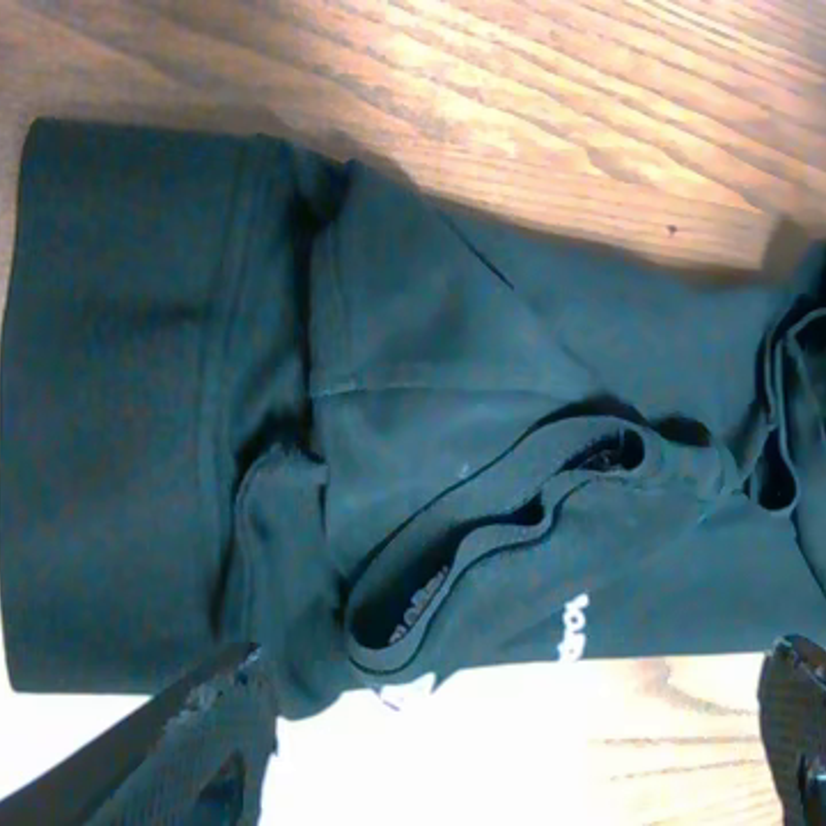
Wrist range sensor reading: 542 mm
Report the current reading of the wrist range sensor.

The wrist range sensor reads 542 mm.

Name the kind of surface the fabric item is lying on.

It is lying on a light brown wooden surface with visible grain.

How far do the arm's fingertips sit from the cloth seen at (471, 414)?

Roughly 17.0 centimetres.

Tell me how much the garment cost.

Can't tell from the photo.

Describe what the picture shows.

A crumpled dark teal garment with a wide band and small white lettering lies on a wooden surface, with dark gripper fingers at the bottom corners.

